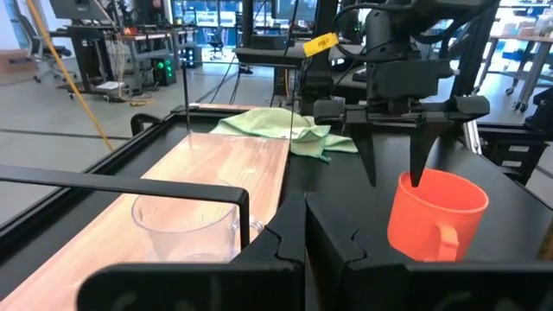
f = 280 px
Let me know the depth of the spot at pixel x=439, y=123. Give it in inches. 11.4
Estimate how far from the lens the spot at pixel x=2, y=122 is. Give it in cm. 286.7
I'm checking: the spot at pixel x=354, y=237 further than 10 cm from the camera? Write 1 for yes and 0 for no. 0
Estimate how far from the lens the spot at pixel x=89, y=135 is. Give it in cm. 264.5
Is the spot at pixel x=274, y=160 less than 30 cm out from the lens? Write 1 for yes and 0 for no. 0
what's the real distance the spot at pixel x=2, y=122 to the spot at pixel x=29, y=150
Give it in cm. 99.2
